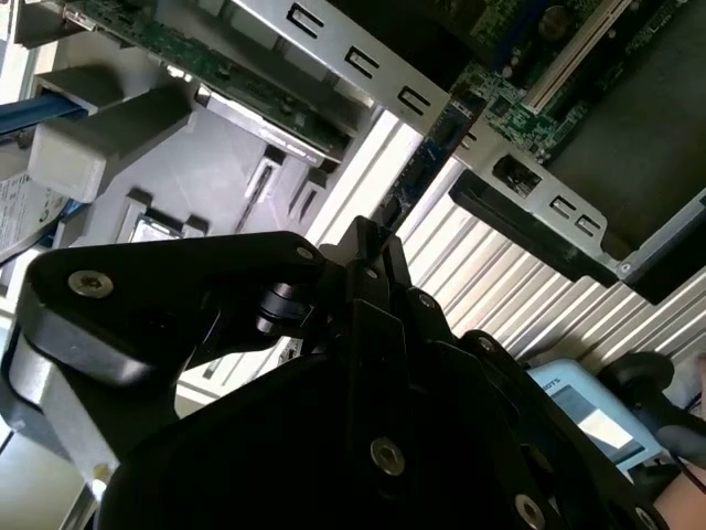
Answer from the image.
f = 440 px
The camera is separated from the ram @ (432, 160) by 144 mm.
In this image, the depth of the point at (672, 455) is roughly 413 mm.
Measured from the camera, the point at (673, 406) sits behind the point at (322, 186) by 104 mm.
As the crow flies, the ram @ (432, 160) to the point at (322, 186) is 184 mm.
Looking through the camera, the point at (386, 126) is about 321 mm away.
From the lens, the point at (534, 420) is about 99 mm away.
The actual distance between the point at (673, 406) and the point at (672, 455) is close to 45 mm.
